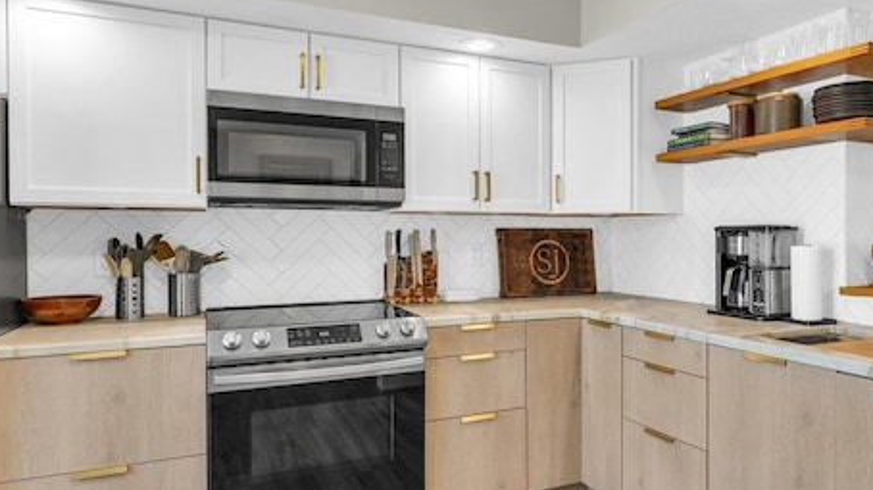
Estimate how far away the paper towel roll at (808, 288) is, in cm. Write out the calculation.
Endpoints: (811, 244), (811, 322)
True size ≈ 30.3 cm
Apparent size = 322 - 244 = 78 px
Focal length ≈ 630 px
Distance = focal length × true size / apparent size = 630 × 30.3 / 78 = 244.7 cm
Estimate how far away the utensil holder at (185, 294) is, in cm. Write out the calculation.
Endpoints: (184, 271), (184, 317)
True size ≈ 19.1 cm
Apparent size = 317 - 271 = 46 px
Distance = focal length × true size / apparent size = 630 × 19.1 / 46 = 261.6 cm
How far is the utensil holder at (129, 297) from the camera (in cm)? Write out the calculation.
Endpoints: (130, 274), (130, 320)
True size ≈ 18.2 cm
Apparent size = 320 - 274 = 46 px
Distance = focal length × true size / apparent size = 630 × 18.2 / 46 = 249.3 cm
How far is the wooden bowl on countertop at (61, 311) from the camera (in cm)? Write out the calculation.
Endpoints: (21, 307), (101, 304)
True size ≈ 29.7 cm
Apparent size = √((101 - 21)² + (307 - 304)²) = 80 px
Distance = focal length × true size / apparent size = 630 × 29.7 / 80 = 233.9 cm
